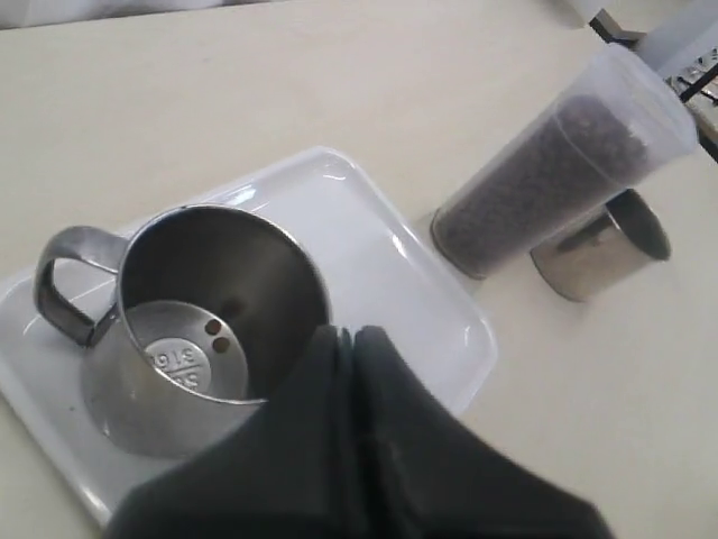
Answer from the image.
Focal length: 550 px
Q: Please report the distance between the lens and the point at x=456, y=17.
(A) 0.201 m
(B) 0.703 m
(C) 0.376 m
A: B
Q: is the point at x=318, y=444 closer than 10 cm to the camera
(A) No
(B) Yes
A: B
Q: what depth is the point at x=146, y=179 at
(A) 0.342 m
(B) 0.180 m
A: A
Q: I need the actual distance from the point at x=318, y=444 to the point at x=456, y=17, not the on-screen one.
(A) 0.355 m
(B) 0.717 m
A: B
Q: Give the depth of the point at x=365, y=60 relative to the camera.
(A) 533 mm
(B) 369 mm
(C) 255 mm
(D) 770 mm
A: A
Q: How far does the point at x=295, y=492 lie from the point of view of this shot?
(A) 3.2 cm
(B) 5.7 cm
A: B
